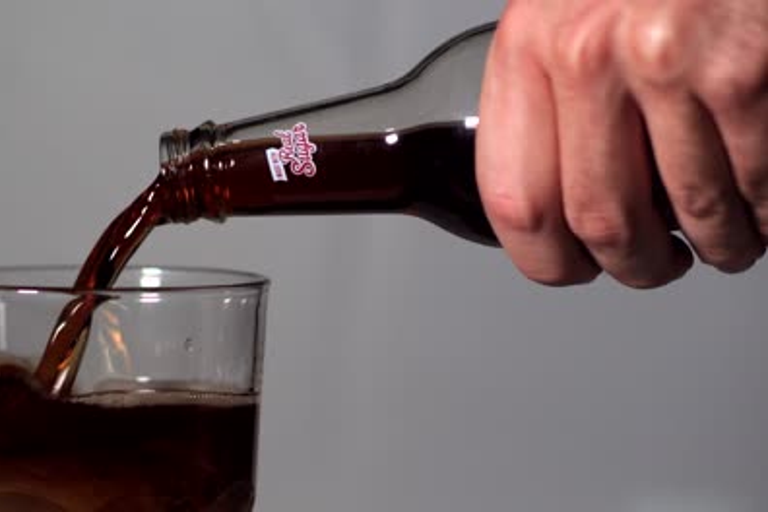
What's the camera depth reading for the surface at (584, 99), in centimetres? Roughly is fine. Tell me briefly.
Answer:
49 cm from the camera.
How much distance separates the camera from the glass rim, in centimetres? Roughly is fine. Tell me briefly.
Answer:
Approximately 59 cm.
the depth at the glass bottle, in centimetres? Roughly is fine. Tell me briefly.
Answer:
Around 56 cm.
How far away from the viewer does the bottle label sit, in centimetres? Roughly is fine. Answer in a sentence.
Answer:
The bottle label sits about 56 cm away.
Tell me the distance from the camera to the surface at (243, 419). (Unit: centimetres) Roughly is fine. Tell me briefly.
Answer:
54 cm from the camera.
